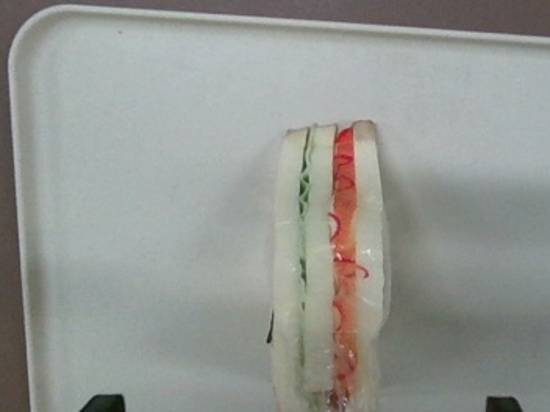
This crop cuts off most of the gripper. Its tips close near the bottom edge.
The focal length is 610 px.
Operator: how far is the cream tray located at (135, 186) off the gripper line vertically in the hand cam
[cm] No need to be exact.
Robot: up by 4 centimetres
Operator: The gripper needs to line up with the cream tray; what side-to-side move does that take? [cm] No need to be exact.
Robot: left by 10 centimetres
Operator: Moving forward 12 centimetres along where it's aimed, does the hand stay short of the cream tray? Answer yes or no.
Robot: yes
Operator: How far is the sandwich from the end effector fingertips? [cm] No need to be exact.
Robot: 10 centimetres
